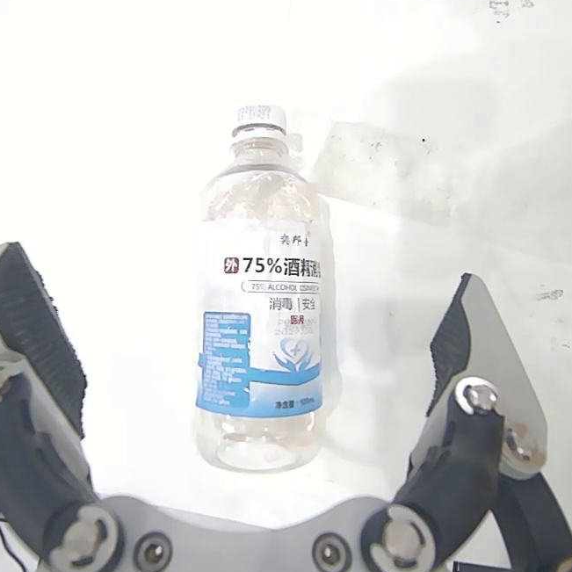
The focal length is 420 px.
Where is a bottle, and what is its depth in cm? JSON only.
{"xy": [259, 394], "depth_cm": 18.4}
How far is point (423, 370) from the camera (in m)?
0.23
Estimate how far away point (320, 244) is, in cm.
20.6
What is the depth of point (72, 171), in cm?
28.9
